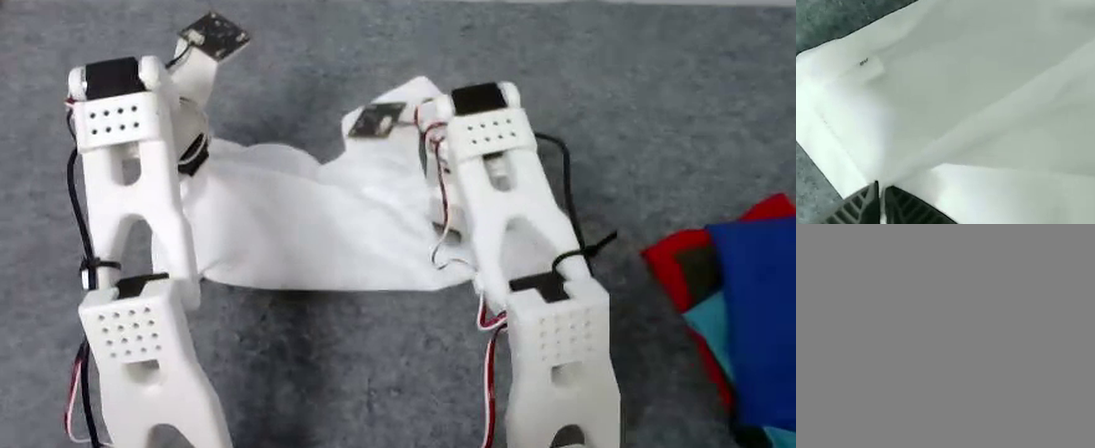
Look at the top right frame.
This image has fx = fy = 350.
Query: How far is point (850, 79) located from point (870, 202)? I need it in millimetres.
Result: 77 mm
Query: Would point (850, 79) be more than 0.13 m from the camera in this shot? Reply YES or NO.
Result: YES
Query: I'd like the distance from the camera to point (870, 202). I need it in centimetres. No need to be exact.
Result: 11 cm
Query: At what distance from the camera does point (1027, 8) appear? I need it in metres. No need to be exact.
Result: 0.16 m
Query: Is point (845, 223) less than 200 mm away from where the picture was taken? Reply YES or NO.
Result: YES
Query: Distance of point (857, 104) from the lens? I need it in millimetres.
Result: 170 mm
